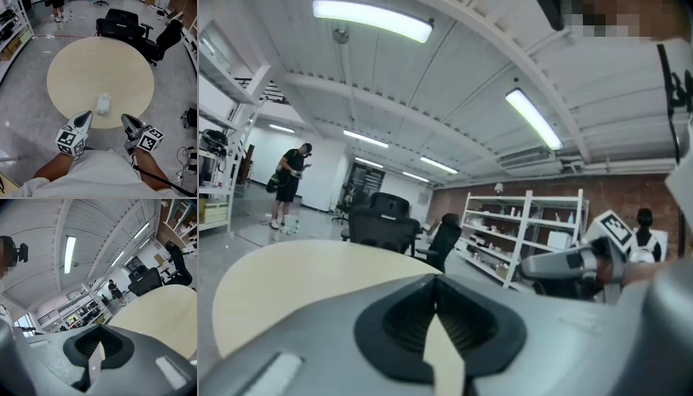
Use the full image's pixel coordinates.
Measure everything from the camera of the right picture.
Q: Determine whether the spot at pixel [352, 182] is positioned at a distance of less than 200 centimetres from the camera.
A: no
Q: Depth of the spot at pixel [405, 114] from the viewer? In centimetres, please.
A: 188.7 centimetres
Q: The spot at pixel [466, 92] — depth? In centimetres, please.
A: 146.9 centimetres
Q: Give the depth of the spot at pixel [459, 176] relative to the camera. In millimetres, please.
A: 4118 millimetres
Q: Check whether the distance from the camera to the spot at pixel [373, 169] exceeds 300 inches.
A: no
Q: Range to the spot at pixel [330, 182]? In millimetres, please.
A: 3097 millimetres
